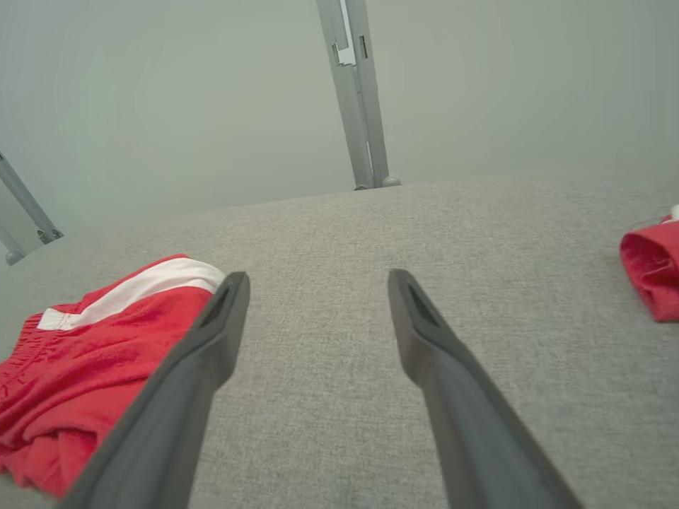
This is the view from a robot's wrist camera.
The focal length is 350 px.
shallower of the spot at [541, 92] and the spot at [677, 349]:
spot at [677, 349]
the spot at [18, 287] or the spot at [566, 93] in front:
spot at [18, 287]
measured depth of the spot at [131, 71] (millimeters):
645
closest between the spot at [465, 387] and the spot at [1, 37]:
spot at [465, 387]
